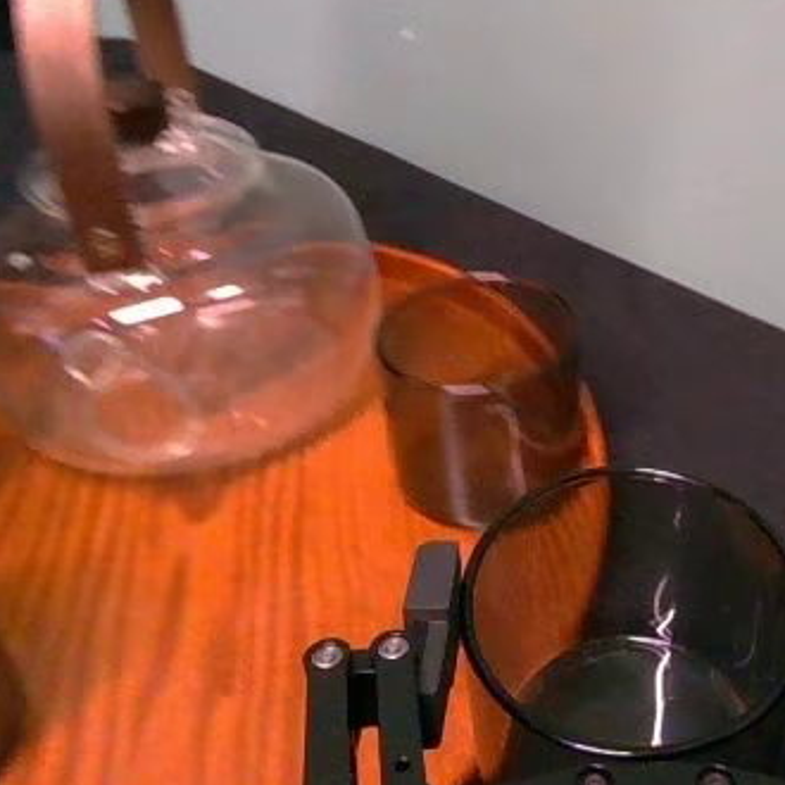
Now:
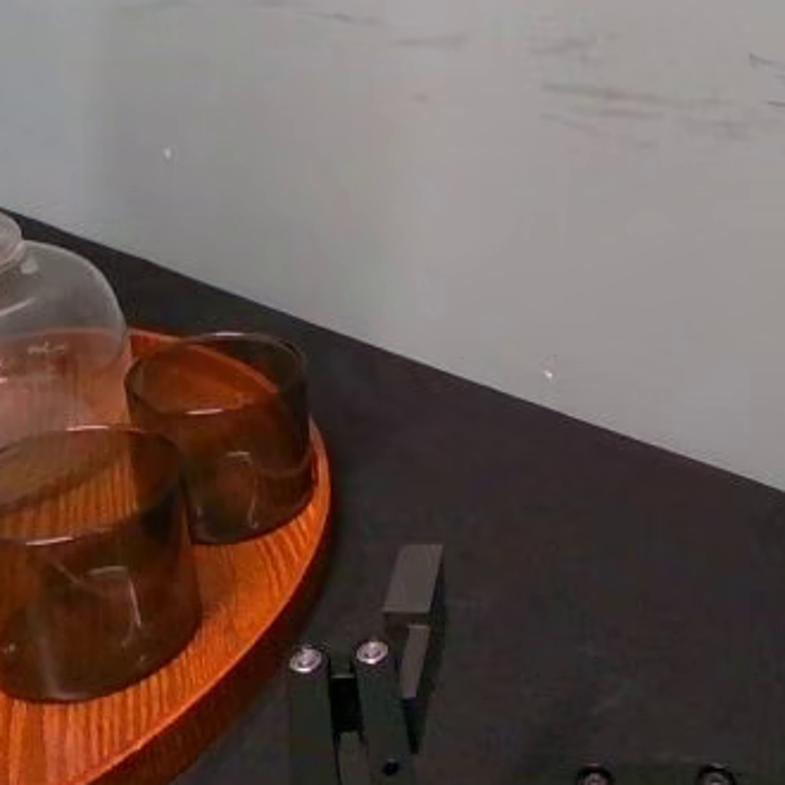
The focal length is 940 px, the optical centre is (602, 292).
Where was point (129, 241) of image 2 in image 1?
[359, 127]
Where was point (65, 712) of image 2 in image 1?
hidden
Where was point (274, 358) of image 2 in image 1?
[545, 309]
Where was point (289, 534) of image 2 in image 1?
[560, 521]
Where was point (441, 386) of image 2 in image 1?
[717, 324]
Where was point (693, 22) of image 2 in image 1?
out of view
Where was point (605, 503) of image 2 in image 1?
out of view
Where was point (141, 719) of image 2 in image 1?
hidden
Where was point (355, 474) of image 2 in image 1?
[628, 439]
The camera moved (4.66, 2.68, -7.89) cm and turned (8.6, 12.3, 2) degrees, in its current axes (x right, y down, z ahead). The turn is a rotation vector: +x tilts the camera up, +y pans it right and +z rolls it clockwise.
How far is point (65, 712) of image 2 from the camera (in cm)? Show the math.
In image 1: hidden, so can't triangulate
Estimated depth ≈ 27.4 cm
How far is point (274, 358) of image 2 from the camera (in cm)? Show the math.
In image 1: (545, 309)
Lens distortion: small
Corrected for the turn = (545, 309) rotated by (-8.6, -12.3, -2) degrees = (337, 461)
Parallax in y = 461 − 358 = 103 px
Pixels from centre = 461 − 292 = 169 px
Depth = (focal length × move down − pixels from centre × move ahead) / parallax = (940 × 2.68 − 169 × (-7.89)) / 103 = (2519.2 − (-1333.41)) / 103 = 3852.61 / 103 = 37.4 cm
